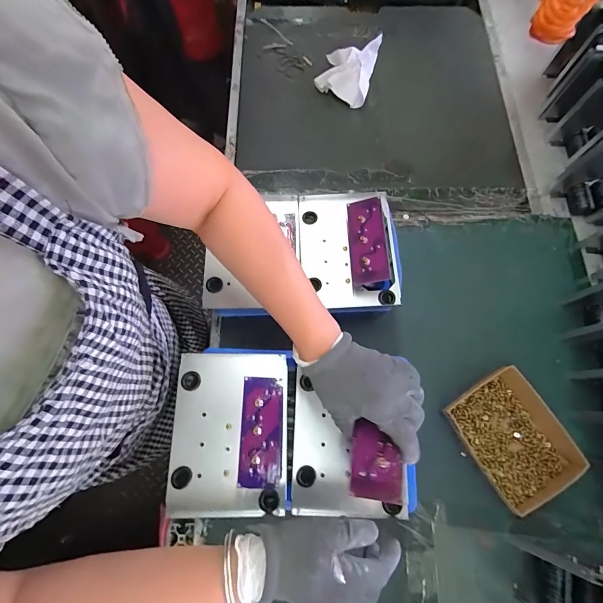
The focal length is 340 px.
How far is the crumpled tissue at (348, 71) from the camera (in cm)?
75.8
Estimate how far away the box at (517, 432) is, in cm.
52.4
